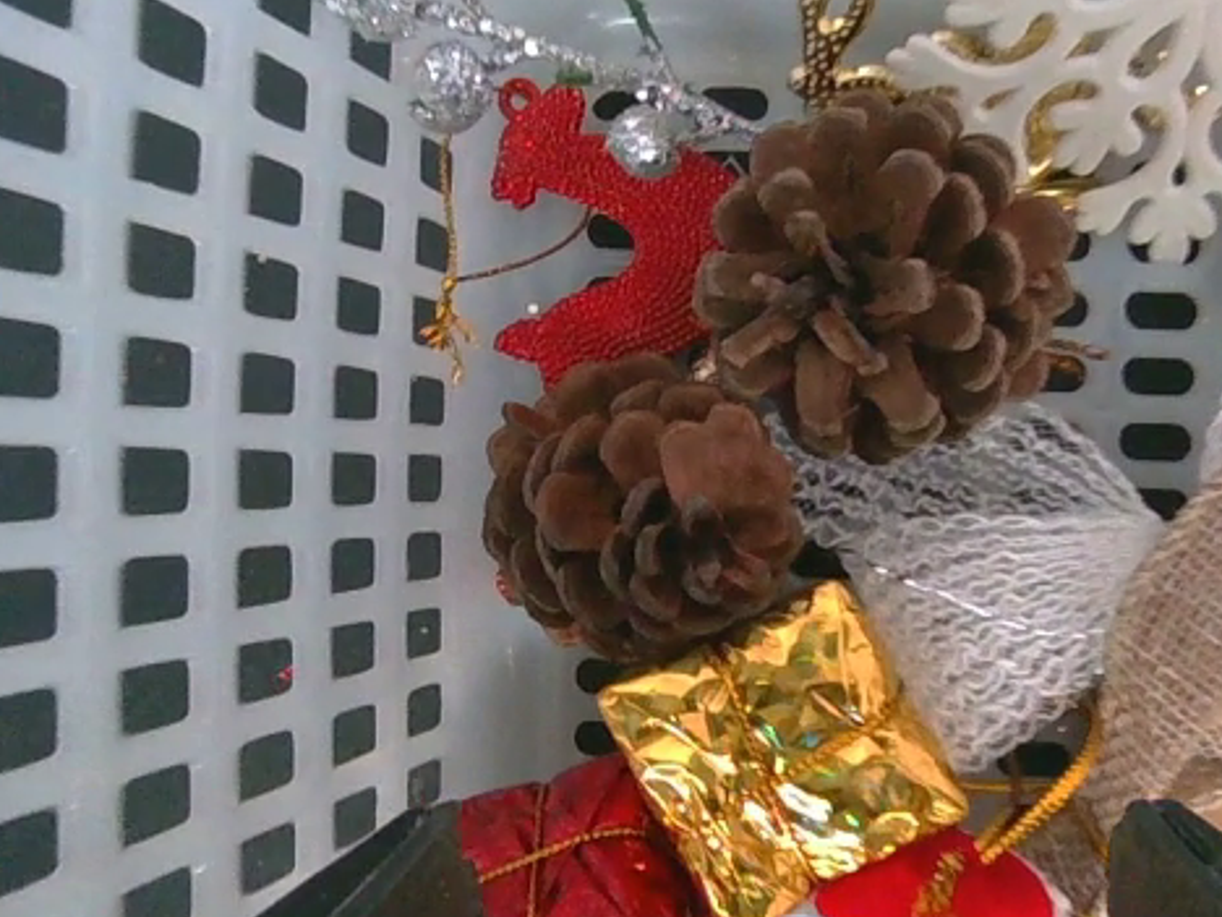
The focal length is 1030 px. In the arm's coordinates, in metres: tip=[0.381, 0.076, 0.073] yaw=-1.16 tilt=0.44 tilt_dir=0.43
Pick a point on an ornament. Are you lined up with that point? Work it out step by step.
Ornament: pixel (1202, 58)
Going straight down, the gripper lands at: (795, 796)
Offset right in the picture ≈ 0.050 m
Offset up in the picture ≈ 0.086 m
Picture right, in the arm's axes = (cos(yaw), sin(yaw)) = (cos(-1.16), sin(-1.16)) = (0.399, -0.917)
Picture up, in the arm's axes = (-sin(yaw), cos(yaw)) = (0.917, 0.399)
Move = offset right × picture right + offset up × picture up = 0.050 × (0.399, -0.917) + 0.086 × (0.917, 0.399) = (0.099, -0.012) m
Target = tip + move = (0.381, 0.076) + (0.099, -0.012) = (0.480, 0.064) m
Distance to move = √(0.099² + (-0.012)²) = 0.100 m
Lined up (within 0.02 m)? 0.100 ≥ 0.02, so no
